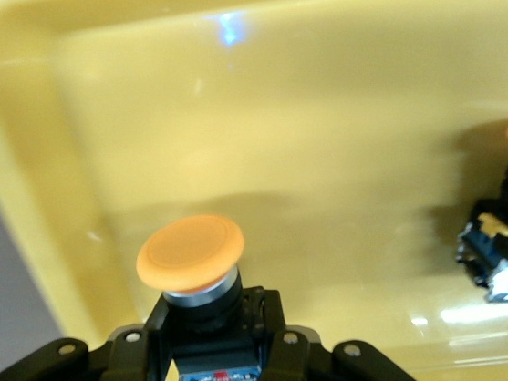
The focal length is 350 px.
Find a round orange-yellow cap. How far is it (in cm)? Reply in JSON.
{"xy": [188, 254], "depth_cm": 12.5}
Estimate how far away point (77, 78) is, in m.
0.142
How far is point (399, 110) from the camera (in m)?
0.150
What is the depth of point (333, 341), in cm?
20.9
